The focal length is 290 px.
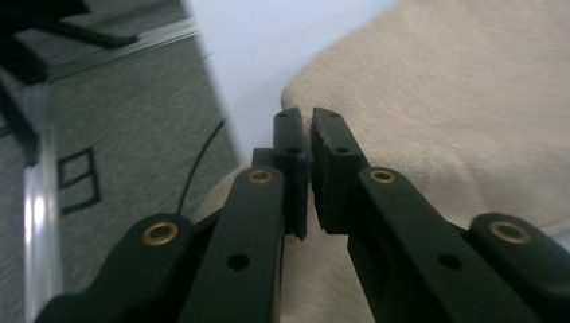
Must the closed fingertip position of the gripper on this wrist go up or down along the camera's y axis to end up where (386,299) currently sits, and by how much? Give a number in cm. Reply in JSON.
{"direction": "down", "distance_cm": 3.6}

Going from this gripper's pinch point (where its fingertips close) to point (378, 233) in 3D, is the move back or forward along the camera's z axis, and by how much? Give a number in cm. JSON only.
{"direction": "back", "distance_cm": 3.9}

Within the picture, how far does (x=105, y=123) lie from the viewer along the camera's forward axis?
110.8 centimetres

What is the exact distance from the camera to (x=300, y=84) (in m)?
0.143

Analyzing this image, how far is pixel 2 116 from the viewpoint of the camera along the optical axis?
0.996 m

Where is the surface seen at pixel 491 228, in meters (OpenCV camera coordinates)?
(0.046, 0.015, 0.065)

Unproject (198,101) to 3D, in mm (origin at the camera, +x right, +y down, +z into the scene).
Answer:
(-336, -232, 1127)

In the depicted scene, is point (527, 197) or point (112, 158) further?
point (112, 158)

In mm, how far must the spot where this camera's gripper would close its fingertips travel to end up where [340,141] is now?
20

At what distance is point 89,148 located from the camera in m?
1.064

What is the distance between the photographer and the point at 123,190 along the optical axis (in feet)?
3.251

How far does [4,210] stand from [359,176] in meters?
1.330

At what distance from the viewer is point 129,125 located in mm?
1097

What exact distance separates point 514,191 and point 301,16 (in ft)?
0.558

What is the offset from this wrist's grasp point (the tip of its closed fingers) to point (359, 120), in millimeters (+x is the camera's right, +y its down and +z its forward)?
(33, -16, 39)

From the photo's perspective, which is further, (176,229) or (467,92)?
(467,92)

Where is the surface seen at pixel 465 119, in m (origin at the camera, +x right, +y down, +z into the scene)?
(0.101, -0.024, 0.162)

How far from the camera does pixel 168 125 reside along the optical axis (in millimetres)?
1089

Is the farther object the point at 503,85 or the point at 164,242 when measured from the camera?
the point at 503,85

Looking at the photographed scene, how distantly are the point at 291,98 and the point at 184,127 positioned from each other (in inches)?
40.21

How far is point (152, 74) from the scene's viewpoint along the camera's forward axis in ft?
3.914

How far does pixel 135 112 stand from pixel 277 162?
1.198 meters

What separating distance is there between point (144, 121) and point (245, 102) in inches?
41.56

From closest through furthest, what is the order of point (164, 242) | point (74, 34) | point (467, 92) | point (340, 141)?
1. point (164, 242)
2. point (340, 141)
3. point (467, 92)
4. point (74, 34)

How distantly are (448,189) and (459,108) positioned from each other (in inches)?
2.37

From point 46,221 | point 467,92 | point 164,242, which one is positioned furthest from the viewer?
point 46,221

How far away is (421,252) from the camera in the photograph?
0.057 m
